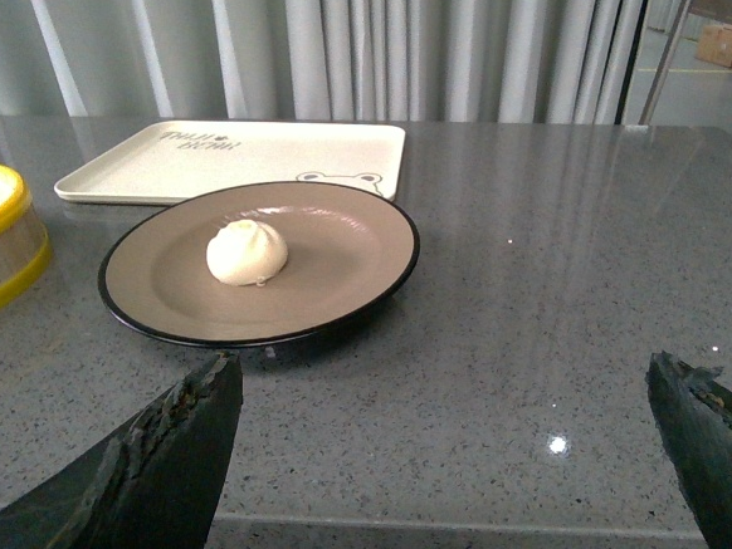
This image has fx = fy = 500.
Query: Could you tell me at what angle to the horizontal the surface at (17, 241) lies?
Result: 88°
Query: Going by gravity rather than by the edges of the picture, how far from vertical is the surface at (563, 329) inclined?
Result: 90°
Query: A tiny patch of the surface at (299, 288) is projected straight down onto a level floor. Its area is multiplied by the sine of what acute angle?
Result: 88°
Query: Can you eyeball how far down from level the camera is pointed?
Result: 32°
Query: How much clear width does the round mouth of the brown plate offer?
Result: 20.2 cm
